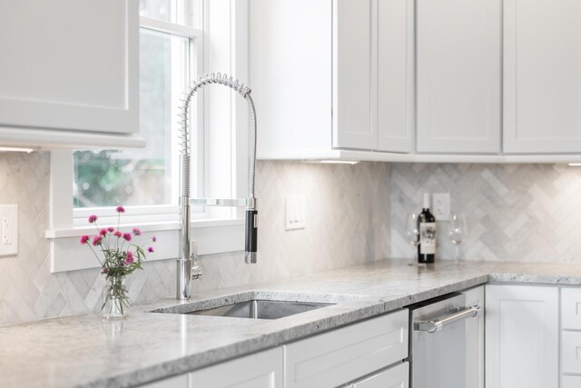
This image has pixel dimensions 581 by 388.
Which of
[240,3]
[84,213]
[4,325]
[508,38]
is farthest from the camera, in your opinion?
[508,38]

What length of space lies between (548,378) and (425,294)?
86cm

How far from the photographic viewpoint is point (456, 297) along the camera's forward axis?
3.14 m

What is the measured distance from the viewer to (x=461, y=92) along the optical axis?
3688 millimetres

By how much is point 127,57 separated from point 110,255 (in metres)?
0.50

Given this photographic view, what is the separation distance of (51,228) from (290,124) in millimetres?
1074

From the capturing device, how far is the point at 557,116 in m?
3.59

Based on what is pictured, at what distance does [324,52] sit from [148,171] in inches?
29.1

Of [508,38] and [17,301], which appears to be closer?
[17,301]

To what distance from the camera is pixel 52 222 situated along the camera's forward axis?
228cm

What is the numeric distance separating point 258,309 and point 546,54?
165 centimetres

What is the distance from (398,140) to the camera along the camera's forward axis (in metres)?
3.52

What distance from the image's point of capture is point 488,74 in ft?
12.1

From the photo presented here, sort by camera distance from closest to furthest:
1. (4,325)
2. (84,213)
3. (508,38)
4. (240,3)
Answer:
(4,325)
(84,213)
(240,3)
(508,38)

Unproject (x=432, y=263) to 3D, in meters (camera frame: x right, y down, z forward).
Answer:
(0.62, 0.31, 3.89)

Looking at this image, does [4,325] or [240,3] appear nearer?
[4,325]

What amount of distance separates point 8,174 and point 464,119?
2.09 meters

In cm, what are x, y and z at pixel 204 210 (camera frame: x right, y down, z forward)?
(-29, 6, 303)

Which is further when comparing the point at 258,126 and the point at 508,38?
the point at 508,38

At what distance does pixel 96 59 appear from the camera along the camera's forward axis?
76.2 inches

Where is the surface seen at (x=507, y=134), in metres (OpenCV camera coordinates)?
(0.89, -0.25, 3.67)

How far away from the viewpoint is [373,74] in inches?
129

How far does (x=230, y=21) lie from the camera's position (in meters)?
3.02
